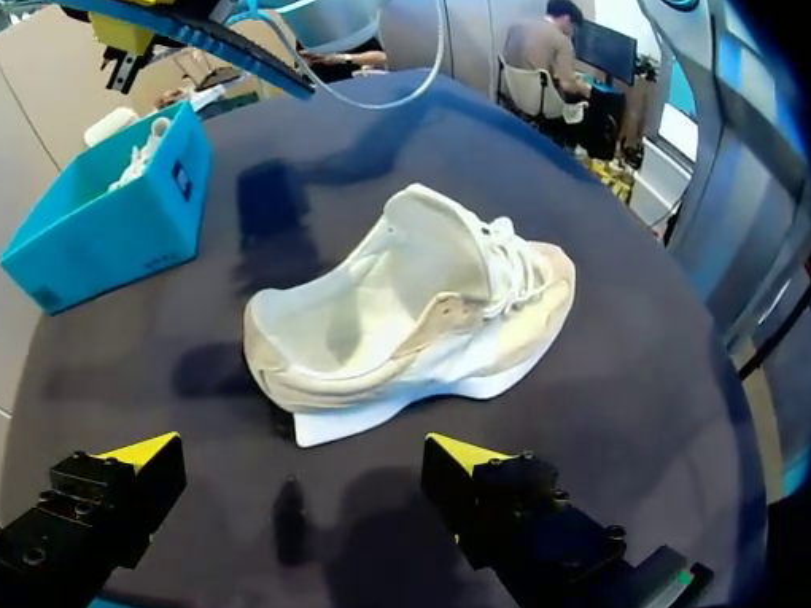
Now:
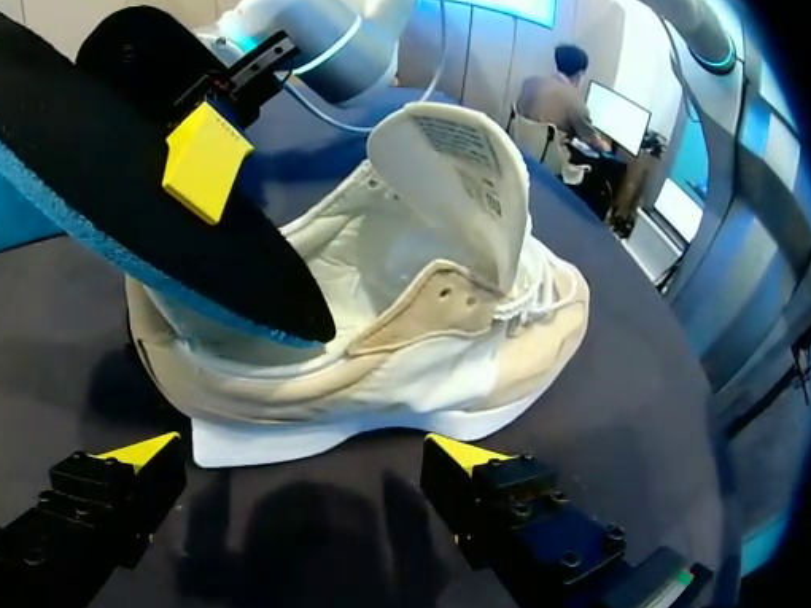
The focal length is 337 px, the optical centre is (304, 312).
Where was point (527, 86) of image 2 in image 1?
[512, 35]
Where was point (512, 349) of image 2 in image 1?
[509, 327]
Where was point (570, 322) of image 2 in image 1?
[555, 298]
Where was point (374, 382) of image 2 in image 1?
[412, 370]
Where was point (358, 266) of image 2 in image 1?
[390, 285]
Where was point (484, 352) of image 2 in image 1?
[486, 335]
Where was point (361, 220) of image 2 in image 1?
[387, 255]
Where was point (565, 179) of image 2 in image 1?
[567, 120]
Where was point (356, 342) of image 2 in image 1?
[395, 350]
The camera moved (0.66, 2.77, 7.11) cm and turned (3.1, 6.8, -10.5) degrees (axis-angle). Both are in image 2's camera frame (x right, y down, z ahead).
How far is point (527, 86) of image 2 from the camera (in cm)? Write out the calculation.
Same point in image 1: (512, 35)
Lens distortion: too large to triangulate
Estimated depth ≈ 129.2 cm
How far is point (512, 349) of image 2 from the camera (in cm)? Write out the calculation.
Same point in image 1: (509, 327)
Lens distortion: too large to triangulate
Estimated depth ≈ 14.9 cm
